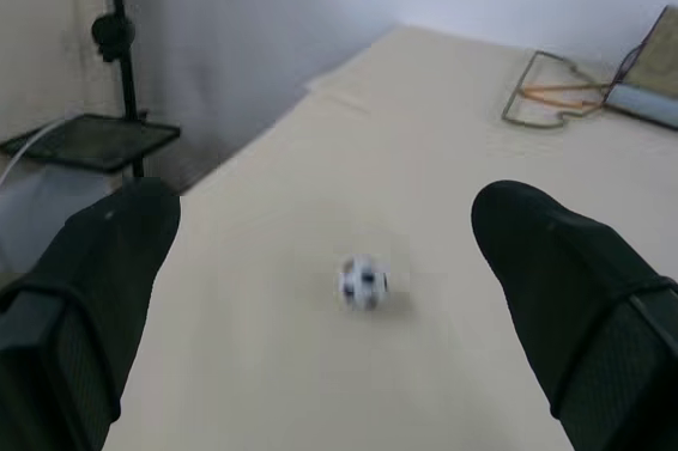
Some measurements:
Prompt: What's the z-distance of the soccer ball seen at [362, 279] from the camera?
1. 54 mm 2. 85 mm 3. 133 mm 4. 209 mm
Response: 4

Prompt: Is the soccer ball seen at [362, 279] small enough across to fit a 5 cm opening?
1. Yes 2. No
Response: 1

